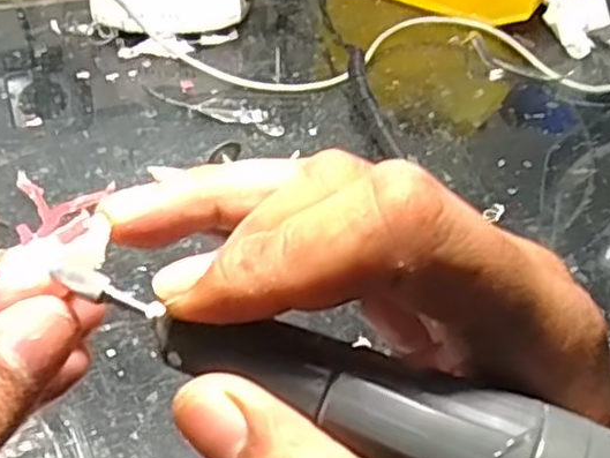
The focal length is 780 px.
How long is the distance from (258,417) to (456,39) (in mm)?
455

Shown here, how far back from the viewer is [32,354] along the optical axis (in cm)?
15.8

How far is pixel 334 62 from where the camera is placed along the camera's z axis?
1.681 ft

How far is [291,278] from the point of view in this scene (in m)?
0.133

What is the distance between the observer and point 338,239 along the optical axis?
0.130 meters

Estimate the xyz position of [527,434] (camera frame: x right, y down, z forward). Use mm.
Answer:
(38, 35, 129)

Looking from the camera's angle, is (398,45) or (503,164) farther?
(398,45)

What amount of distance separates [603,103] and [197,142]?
0.882ft

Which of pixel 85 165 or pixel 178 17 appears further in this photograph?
pixel 178 17

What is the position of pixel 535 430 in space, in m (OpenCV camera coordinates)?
(0.039, 0.034, 0.130)

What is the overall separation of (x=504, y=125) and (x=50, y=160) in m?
0.261

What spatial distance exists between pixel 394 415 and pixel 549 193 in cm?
31.6

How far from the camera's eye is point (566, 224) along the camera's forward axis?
0.397 m

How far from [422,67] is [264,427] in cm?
41.7

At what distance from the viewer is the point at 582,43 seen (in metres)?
0.537

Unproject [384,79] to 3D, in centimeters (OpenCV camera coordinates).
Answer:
(5.2, -9.7, 50.1)

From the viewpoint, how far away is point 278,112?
0.459 metres

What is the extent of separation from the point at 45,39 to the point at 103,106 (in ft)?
0.293

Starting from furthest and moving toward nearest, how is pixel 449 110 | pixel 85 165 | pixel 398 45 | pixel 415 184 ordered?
pixel 398 45 → pixel 449 110 → pixel 85 165 → pixel 415 184

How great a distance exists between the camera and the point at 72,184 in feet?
1.305

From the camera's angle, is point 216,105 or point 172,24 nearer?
point 216,105

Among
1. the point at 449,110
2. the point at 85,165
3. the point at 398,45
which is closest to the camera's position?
the point at 85,165

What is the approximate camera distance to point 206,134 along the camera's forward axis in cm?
44.0
